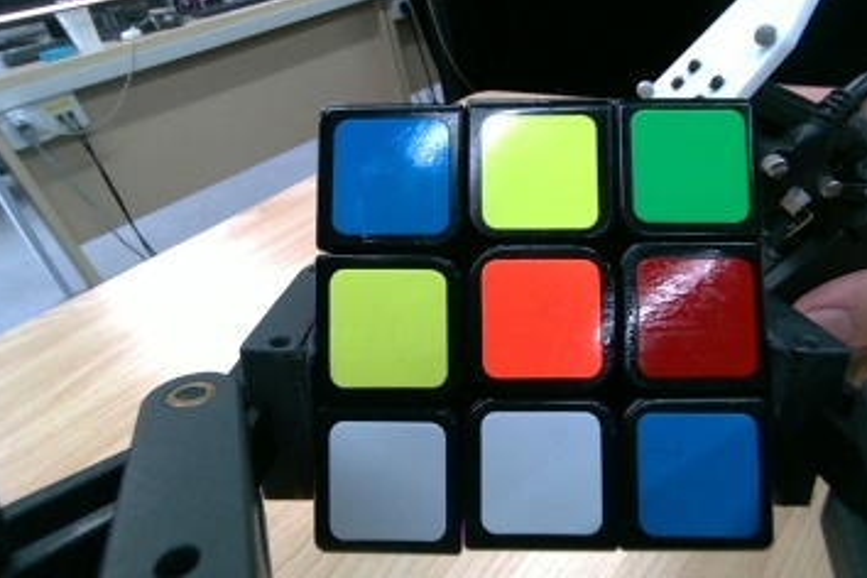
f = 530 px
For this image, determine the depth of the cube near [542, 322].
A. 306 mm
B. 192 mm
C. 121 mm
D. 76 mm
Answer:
D
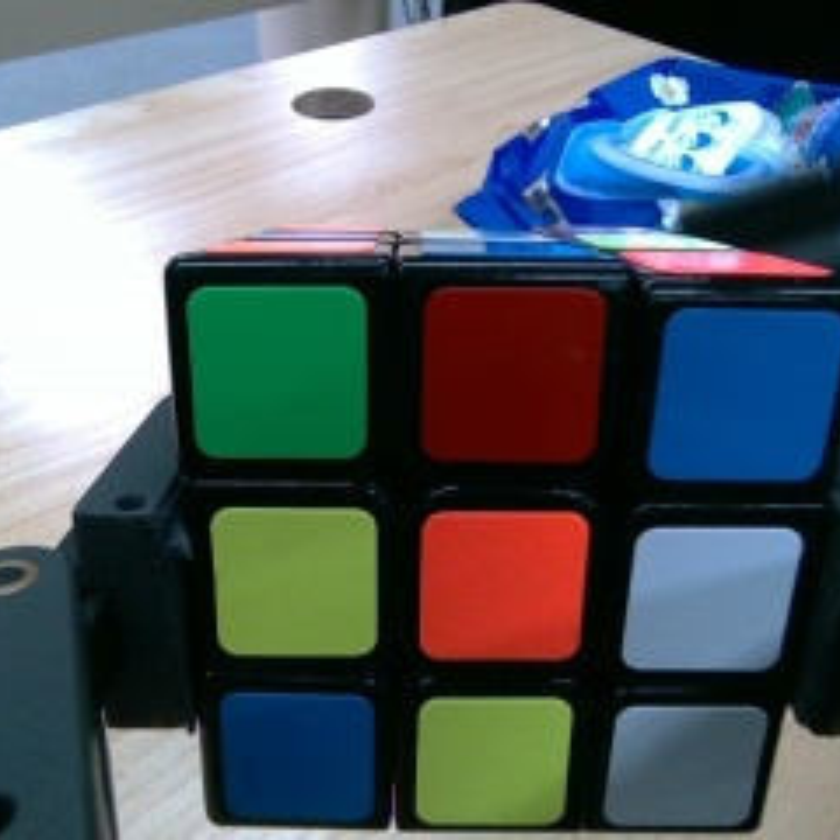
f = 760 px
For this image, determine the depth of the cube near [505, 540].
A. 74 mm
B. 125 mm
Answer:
A
